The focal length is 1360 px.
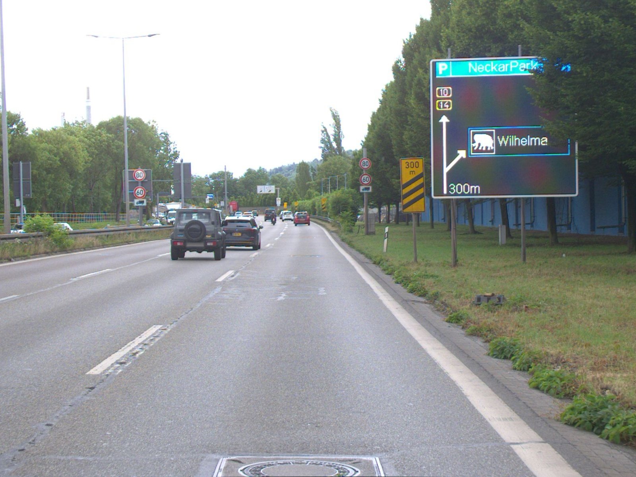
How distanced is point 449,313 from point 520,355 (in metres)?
7.07

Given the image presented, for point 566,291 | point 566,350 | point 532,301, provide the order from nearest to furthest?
point 566,350, point 532,301, point 566,291

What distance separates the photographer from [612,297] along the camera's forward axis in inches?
842

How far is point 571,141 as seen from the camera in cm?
3098

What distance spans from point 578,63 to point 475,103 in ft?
21.8

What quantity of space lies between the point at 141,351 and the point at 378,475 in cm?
731

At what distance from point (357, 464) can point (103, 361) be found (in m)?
5.96

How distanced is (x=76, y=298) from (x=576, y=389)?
1371 cm

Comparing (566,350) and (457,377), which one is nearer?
(457,377)

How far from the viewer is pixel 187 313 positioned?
2034 cm

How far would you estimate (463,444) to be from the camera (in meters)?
9.08

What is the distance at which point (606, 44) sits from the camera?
27535 mm

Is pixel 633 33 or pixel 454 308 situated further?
pixel 633 33

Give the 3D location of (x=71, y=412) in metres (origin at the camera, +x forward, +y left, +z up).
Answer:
(10.48, 1.89, -1.32)

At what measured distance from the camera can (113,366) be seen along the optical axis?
1351 centimetres

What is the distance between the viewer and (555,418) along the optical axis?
1022 cm

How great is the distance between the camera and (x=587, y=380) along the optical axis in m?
11.7

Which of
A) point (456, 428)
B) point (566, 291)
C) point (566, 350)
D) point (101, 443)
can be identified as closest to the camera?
point (101, 443)

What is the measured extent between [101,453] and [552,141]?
77.4 feet

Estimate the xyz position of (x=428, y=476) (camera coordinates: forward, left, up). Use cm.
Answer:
(813, -66, -141)

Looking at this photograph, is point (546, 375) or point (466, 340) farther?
point (466, 340)

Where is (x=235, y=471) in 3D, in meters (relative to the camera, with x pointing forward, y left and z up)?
(8.13, 0.49, -1.38)

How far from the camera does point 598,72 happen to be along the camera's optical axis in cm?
2735
